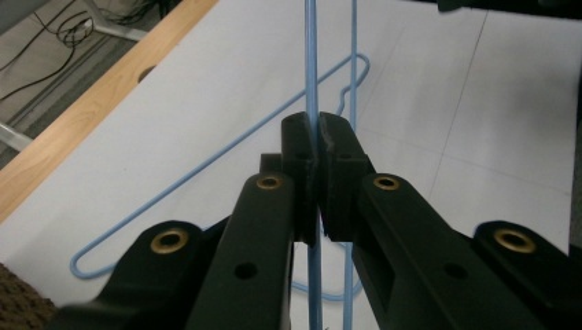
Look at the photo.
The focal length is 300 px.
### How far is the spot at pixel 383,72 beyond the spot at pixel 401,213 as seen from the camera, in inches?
11.6

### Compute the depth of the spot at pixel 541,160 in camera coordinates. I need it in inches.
11.0

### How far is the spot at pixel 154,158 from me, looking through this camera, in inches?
13.3

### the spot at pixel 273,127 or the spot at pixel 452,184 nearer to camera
spot at pixel 452,184

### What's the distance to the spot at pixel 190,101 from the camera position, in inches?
14.9

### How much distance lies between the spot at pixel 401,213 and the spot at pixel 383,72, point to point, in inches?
13.1

